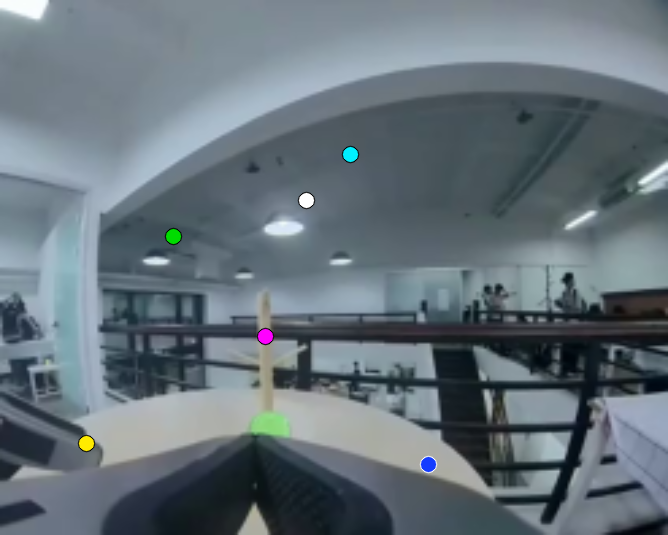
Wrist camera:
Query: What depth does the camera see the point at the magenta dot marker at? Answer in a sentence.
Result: The point at the magenta dot marker lies at roughly 37 centimeters from the camera.
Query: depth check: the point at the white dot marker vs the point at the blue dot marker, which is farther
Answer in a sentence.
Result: Of the point at the white dot marker and the point at the blue dot marker, the more remote from the camera is the point at the white dot marker.
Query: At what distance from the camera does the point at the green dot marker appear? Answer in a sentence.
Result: The point at the green dot marker appears at a camera distance of 455 centimeters.
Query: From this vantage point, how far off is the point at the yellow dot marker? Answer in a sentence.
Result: Seen from the camera, the point at the yellow dot marker lies at a depth of 8 centimeters.
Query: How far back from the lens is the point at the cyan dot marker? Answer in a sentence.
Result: The point at the cyan dot marker appears at a camera distance of 360 centimeters.
